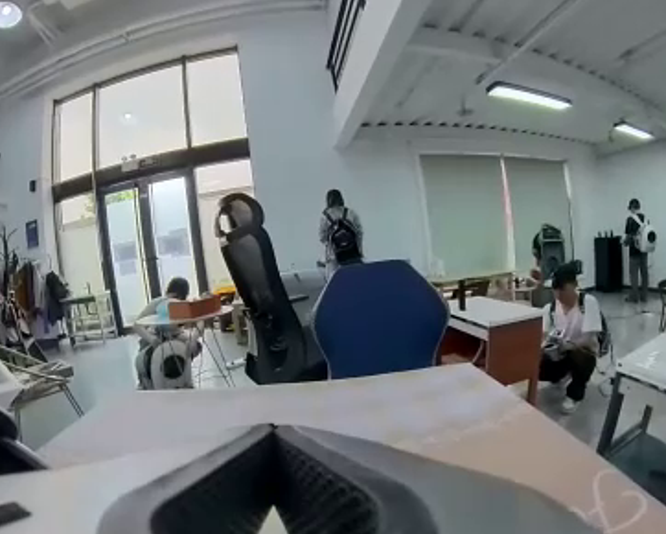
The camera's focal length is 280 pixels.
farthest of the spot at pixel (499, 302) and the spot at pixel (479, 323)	The spot at pixel (499, 302).
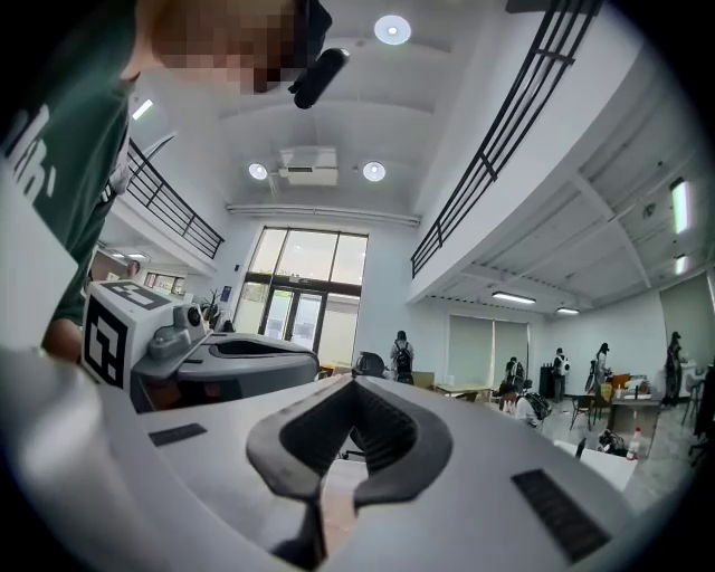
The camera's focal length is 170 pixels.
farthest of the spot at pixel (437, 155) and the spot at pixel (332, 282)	The spot at pixel (332, 282).
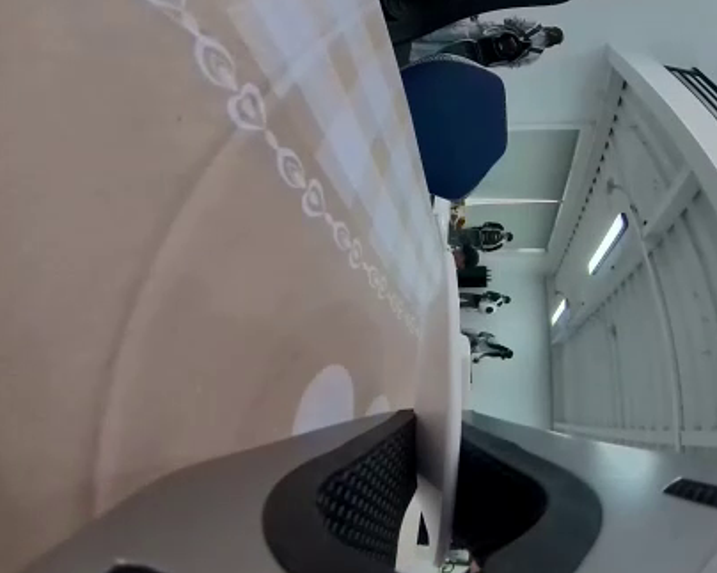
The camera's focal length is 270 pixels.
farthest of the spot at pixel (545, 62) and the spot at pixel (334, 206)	The spot at pixel (545, 62).
